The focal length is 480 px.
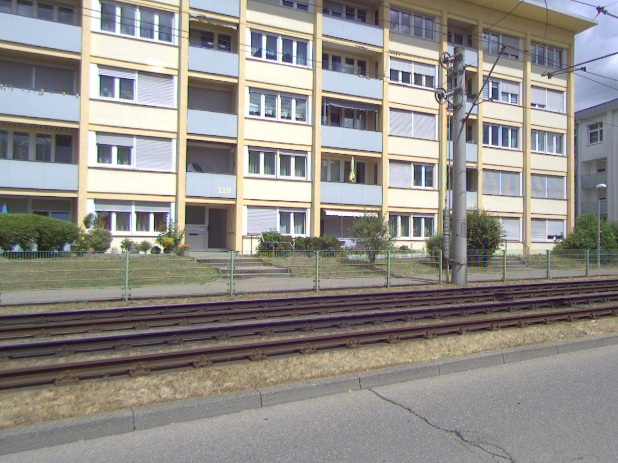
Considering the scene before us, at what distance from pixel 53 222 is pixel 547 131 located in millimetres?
27840

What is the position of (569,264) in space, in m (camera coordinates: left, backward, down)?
(-12.77, -22.99, 1.56)

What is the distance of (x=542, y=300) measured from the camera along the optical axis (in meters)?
11.6

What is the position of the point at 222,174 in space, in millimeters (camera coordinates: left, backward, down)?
(3793, -21462, -2391)

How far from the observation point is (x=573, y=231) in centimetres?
2541

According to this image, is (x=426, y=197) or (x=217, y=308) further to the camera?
(x=426, y=197)

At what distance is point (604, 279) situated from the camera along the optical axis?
58.8ft

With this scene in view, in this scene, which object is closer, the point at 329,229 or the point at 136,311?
the point at 136,311

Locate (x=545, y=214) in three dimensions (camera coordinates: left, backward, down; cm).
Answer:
(-1479, -2939, -102)

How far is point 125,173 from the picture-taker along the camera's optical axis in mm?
20189

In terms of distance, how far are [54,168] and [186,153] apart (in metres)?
5.34

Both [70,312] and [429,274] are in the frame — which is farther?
[429,274]

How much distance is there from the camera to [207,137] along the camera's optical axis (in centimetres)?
2223

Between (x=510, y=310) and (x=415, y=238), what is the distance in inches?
657

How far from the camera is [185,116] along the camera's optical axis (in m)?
20.9

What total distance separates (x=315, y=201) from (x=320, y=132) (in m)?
3.24

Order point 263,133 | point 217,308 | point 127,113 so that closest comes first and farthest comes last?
point 217,308, point 127,113, point 263,133

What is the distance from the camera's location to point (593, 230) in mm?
25025

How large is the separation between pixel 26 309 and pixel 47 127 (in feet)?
43.0

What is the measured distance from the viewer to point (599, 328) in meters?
7.15

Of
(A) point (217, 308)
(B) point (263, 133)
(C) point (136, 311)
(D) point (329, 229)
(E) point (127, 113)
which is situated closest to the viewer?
(A) point (217, 308)

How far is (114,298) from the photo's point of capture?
11.2 metres

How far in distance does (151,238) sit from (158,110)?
519cm
